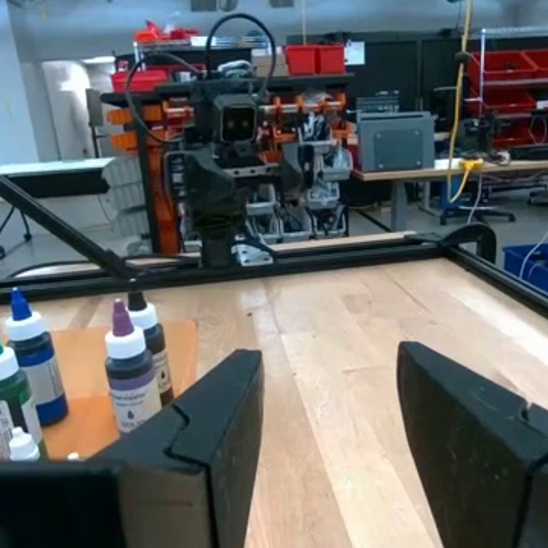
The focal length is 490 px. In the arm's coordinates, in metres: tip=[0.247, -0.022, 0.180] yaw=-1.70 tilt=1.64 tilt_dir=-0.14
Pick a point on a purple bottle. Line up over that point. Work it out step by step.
Purple bottle: pixel (131, 372)
Spot straight below the gripper: below the image
Error right in the image: about -0.132 m
Error up in the image: about 0.226 m
Image right, in the arm's axes = (cos(yaw), sin(yaw)) = (cos(-1.70), sin(-1.70)) = (-0.129, -0.992)
Image up, in the arm's axes = (-sin(yaw), cos(yaw)) = (0.992, -0.129)
Move = error right * image right + error up * image up = -0.132 * (-0.129, -0.992) + 0.226 * (0.992, -0.129) = (0.241, 0.102) m
Goal = tip + move = (0.247, -0.022) + (0.241, 0.102) = (0.488, 0.080) m
Distance to move = sqrt(0.241^2 + 0.102^2) = 0.262 m
Lined up to begin with (within 0.02 m)? 0.262 >= 0.02, so no
